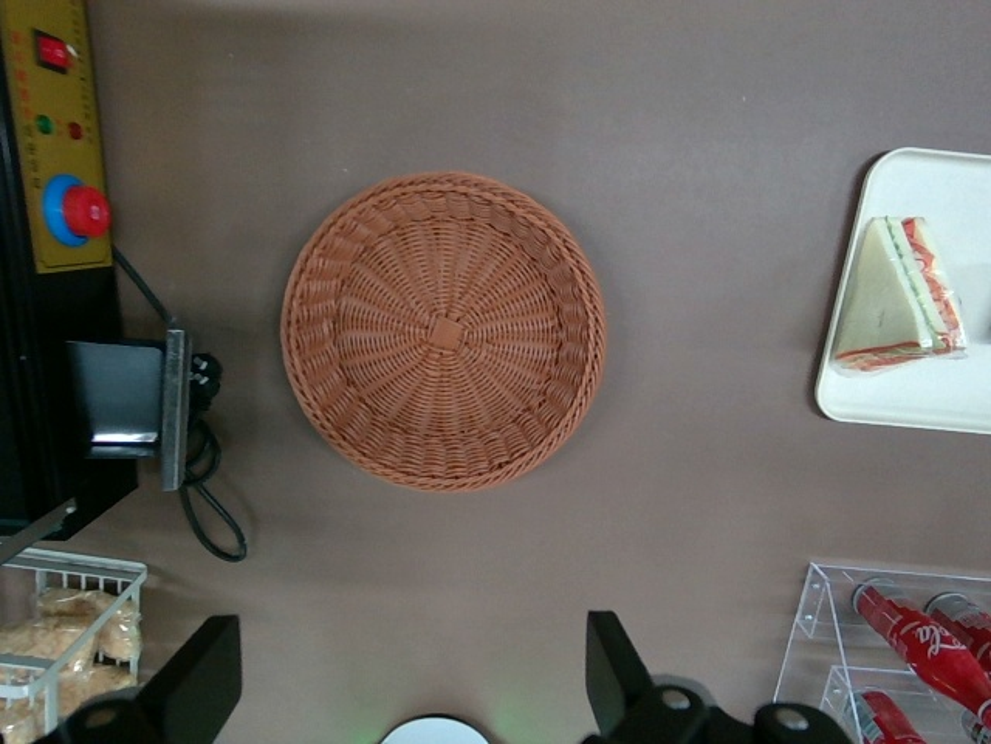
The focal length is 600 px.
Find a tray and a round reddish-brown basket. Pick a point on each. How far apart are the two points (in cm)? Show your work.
Tray: at (940, 186), depth: about 56.3 cm
Round reddish-brown basket: at (445, 318), depth: about 58.1 cm
Difference across the image: about 48.4 cm
Depth difference = 58.1 - 56.3 = 1.8 cm
Distance = sqrt(difference across the image^2 + depth difference^2) = sqrt(48.4^2 + 1.8^2) = 48.4 cm
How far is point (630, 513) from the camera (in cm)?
65.1
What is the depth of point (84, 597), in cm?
65.1
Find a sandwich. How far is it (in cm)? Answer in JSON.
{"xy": [900, 316], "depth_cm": 51.2}
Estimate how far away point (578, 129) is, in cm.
54.9
